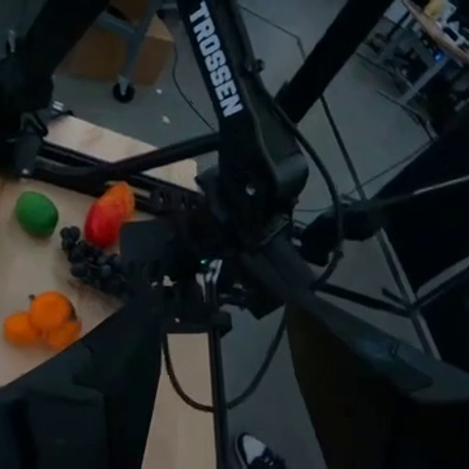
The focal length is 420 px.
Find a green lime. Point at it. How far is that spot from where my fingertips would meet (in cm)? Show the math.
Where the fingertips would meet: pixel (232, 312), depth: about 11.0 cm
Green lime: pixel (35, 209), depth: about 57.0 cm
Forward = object depth - fingertip depth = 57.0 - 11.0 = 46.0 cm
Right of the fingertips: about -22.3 cm
Down from the fingertips: about -5.9 cm
Total distance = sqrt(forward^2 + right^2 + down^2) = sqrt(46.0^2 + (-22.3)^2 + (-5.9)^2) = 51.5 cm
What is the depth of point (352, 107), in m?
4.012
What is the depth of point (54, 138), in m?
0.723
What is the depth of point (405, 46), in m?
4.914
